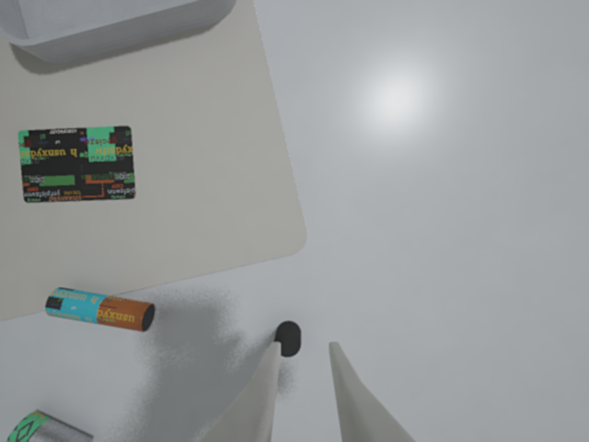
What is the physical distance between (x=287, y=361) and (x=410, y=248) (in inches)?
5.03

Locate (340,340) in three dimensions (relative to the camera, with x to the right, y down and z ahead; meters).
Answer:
(0.036, 0.091, 0.247)

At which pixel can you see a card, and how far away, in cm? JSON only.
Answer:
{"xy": [76, 164], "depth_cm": 24.1}

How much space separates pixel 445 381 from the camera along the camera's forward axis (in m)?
0.246

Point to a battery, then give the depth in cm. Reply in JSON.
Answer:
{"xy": [100, 309], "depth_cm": 22.7}

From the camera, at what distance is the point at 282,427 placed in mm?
253

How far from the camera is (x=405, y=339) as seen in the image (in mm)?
245

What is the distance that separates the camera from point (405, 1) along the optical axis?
0.229m

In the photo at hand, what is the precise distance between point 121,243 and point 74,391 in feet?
0.418

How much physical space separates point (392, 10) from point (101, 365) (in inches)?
13.58

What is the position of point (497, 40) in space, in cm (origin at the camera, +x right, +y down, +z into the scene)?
(14.4, -12.8, 22.9)

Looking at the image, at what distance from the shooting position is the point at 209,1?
0.683ft

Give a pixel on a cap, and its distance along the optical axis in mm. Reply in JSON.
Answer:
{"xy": [288, 338], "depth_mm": 228}

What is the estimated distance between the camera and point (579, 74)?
22.8 cm

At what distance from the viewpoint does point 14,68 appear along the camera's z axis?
0.782 feet

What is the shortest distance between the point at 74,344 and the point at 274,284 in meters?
0.166

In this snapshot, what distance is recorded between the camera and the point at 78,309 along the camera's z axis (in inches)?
8.95
